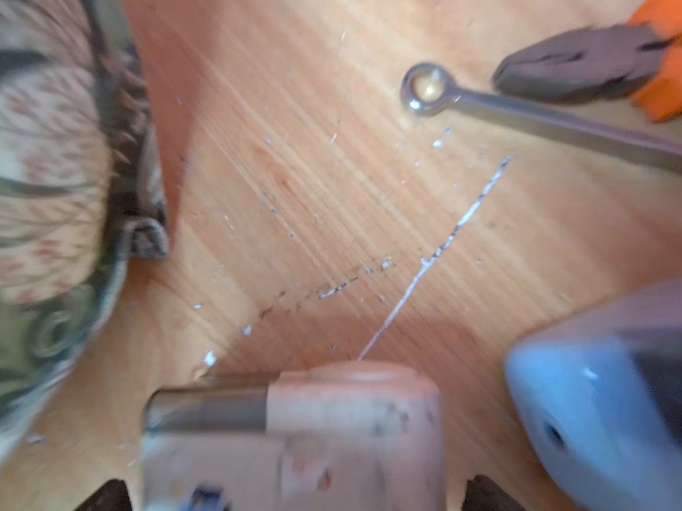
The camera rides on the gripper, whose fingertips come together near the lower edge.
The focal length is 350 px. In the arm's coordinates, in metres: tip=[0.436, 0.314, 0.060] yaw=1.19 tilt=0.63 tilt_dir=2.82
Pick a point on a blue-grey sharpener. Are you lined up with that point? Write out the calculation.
Blue-grey sharpener: pixel (647, 452)
Going straight down, the gripper lands at: (301, 497)
Offset right in the image: about 0.086 m
Offset up in the image: about 0.014 m
Image right, in the arm's axes = (cos(yaw), sin(yaw)) = (cos(1.19), sin(1.19)) = (0.372, 0.928)
Image up, in the arm's axes = (-sin(yaw), cos(yaw)) = (-0.928, 0.372)
Move = offset right * image right + offset up * image up = 0.086 * (0.372, 0.928) + 0.014 * (-0.928, 0.372) = (0.019, 0.085) m
New position = tip + move = (0.436, 0.314) + (0.019, 0.085) = (0.455, 0.399) m
Distance to move = sqrt(0.019^2 + 0.085^2) = 0.087 m
Lined up (within 0.02 m)? 0.087 >= 0.02, so no
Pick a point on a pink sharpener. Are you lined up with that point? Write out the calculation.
Pink sharpener: pixel (350, 425)
Going straight down, the gripper lands at: (301, 497)
Offset right in the image: about 0.014 m
Offset up in the image: about 0.020 m
Image right, in the arm's axes = (cos(yaw), sin(yaw)) = (cos(1.19), sin(1.19)) = (0.372, 0.928)
Image up, in the arm's axes = (-sin(yaw), cos(yaw)) = (-0.928, 0.372)
Move = offset right * image right + offset up * image up = 0.014 * (0.372, 0.928) + 0.020 * (-0.928, 0.372) = (-0.013, 0.020) m
New position = tip + move = (0.436, 0.314) + (-0.013, 0.020) = (0.423, 0.334) m
Distance to move = sqrt((-0.013)^2 + 0.020^2) = 0.024 m
Lined up (within 0.02 m)? 0.024 >= 0.02, so no
